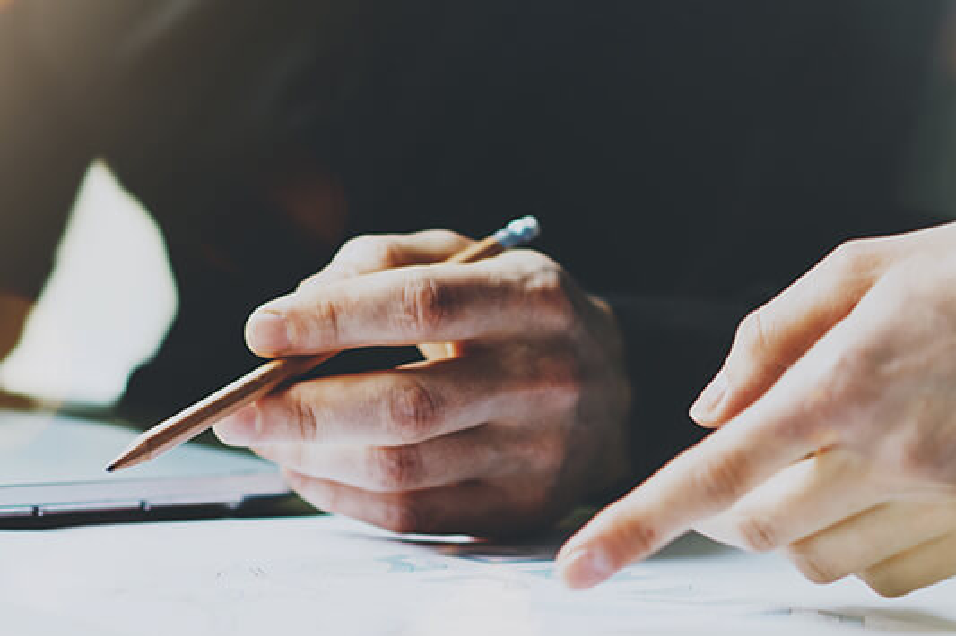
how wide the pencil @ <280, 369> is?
7 mm
